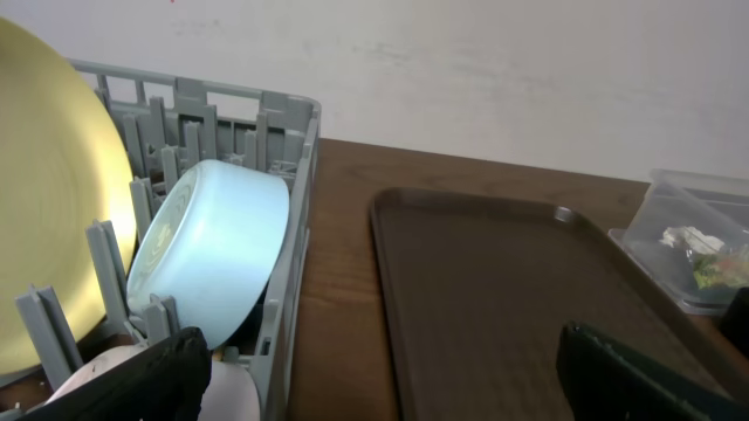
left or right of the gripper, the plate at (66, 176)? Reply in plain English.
Left, as far as I can tell.

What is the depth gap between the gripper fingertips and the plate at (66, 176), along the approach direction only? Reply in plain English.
6.4 in ahead.

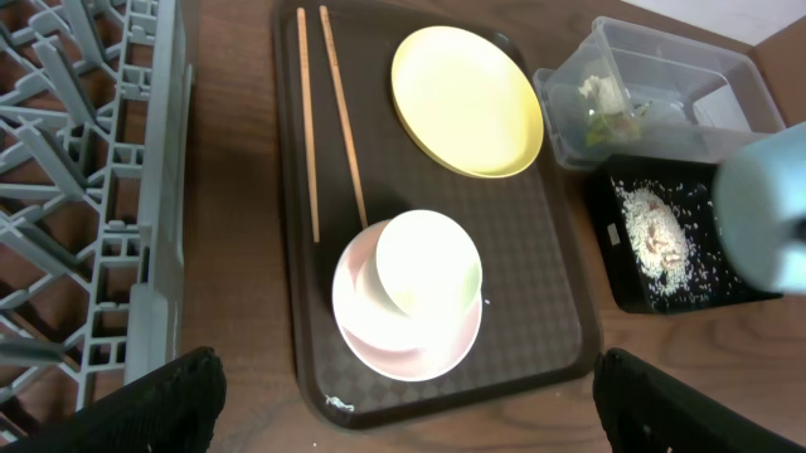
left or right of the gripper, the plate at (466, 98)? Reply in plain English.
Right, as far as I can tell.

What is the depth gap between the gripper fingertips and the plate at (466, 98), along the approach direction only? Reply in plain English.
15.6 in ahead.

